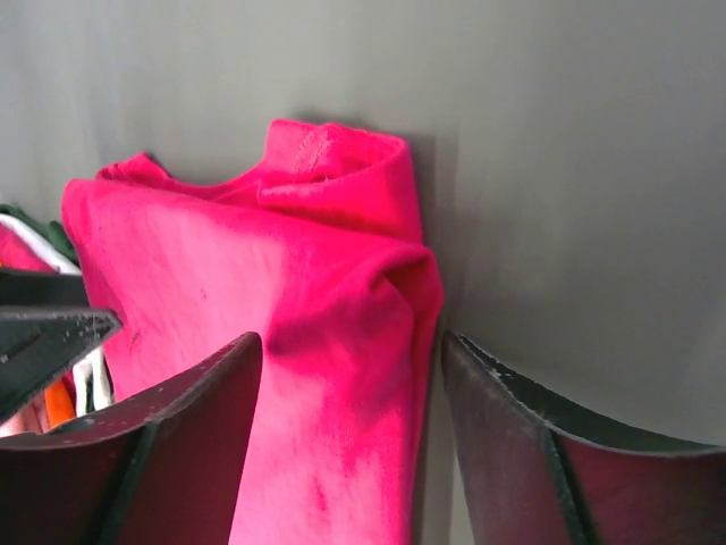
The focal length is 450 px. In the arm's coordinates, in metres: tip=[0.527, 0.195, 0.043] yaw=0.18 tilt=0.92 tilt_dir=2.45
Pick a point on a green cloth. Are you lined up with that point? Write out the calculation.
Green cloth: pixel (51, 232)
Going straight down, the gripper lands at: (351, 336)
Error right in the image ≈ -0.333 m
Error up in the image ≈ 0.007 m
Image right, in the arm's axes = (cos(yaw), sin(yaw)) = (cos(0.18), sin(0.18)) = (0.984, 0.179)
Image up, in the arm's axes = (-sin(yaw), cos(yaw)) = (-0.179, 0.984)
Move = error right × image right + error up × image up = -0.333 × (0.984, 0.179) + 0.007 × (-0.179, 0.984) = (-0.329, -0.053) m
Target = tip + move = (0.527, 0.195) + (-0.329, -0.053) = (0.198, 0.142) m
Distance to move = √((-0.329)² + (-0.053)²) = 0.333 m
Lined up (within 0.02 m)? 0.333 ≥ 0.02, so no
